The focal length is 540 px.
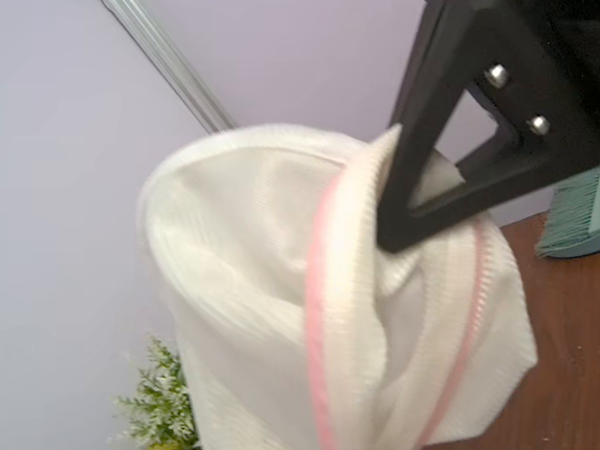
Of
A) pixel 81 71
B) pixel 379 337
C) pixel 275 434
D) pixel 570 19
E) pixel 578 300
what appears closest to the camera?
pixel 570 19

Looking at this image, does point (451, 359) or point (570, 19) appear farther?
point (451, 359)

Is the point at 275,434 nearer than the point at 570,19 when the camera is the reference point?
No

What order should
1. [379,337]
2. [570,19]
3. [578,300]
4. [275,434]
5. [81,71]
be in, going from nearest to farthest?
[570,19], [379,337], [275,434], [578,300], [81,71]

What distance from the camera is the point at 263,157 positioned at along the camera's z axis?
18.4cm

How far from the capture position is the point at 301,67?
68.8 centimetres

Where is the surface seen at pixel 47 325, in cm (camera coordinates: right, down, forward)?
(-24.8, 9.5, 58.2)

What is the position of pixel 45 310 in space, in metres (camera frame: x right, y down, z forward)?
(-0.251, 0.081, 0.584)

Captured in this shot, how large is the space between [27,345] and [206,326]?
17.81 inches

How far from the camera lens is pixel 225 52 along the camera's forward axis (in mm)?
720

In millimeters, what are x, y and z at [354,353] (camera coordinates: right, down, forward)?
(17, 36, 160)

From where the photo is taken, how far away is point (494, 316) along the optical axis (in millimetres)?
183

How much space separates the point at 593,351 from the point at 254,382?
0.369m

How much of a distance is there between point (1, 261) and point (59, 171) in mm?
108

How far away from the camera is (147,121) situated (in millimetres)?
709

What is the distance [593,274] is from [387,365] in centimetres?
41.4

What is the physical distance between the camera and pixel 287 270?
0.589 feet

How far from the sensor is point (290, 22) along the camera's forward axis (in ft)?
2.154

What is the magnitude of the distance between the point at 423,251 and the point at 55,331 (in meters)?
0.507

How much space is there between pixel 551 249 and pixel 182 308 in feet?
1.530

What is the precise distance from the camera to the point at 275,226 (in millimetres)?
183

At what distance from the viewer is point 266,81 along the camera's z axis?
0.722 m

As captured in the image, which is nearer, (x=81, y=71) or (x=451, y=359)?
(x=451, y=359)
